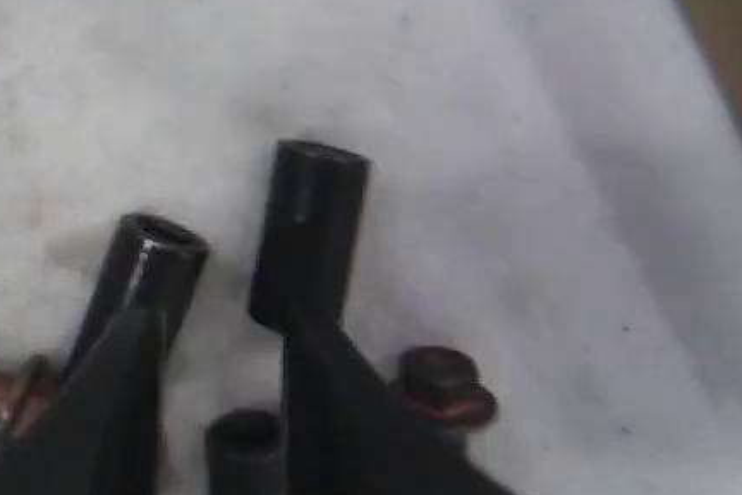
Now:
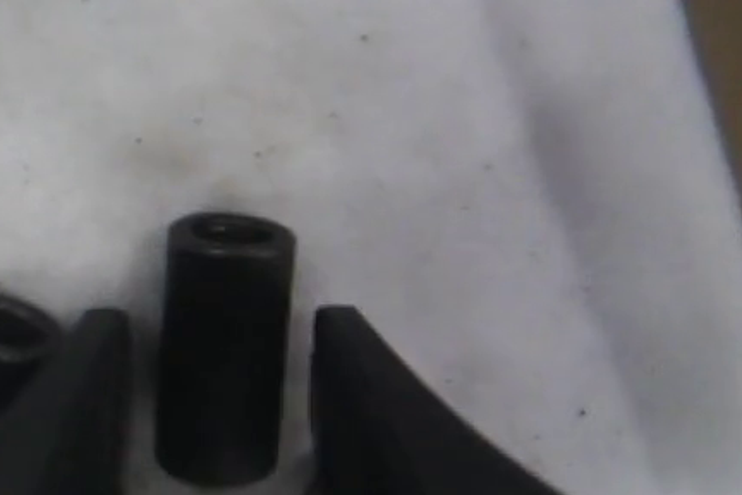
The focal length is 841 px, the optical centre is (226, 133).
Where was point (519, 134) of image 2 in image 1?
[542, 88]
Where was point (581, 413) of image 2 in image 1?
[624, 329]
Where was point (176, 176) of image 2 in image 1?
[271, 127]
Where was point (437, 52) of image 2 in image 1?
[467, 26]
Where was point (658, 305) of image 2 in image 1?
[682, 229]
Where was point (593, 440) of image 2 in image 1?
[635, 347]
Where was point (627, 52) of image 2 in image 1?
[629, 19]
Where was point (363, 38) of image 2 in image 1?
[407, 18]
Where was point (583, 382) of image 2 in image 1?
[619, 295]
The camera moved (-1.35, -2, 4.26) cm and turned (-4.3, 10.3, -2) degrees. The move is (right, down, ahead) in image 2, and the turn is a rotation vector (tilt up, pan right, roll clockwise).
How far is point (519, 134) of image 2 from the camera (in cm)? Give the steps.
In image 1: (542, 88)
Lens distortion: small
Without the rotation = (542, 88) rotated by (4.3, -10.3, 2) degrees = (382, 36)
Disparity in x = 382 - 519 = -137 px
Pixels from centre = 382 - 226 = 156 px
Depth = (focal length * move right - pixels from centre * move ahead) / disparity = (841 * (-1.35) - 156 * 4.26) / (-137) = (-1135.35 - 664.56) / (-137) = -1799.91 / (-137) = 13.1 cm
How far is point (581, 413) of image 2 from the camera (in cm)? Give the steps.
In image 1: (624, 329)
Lens distortion: small
Without the rotation = (624, 329) rotated by (4.3, -10.3, 2) degrees = (442, 263)
Disparity in y = 263 - 413 = -150 px
Pixels from centre = 263 - 133 = 130 px
Depth = (focal length * move down - pixels from centre * move ahead) / disparity = (841 * (-2) - 130 * 4.26) / (-150) = (-1682 - 553.8) / (-150) = -2235.8 / (-150) = 14.9 cm
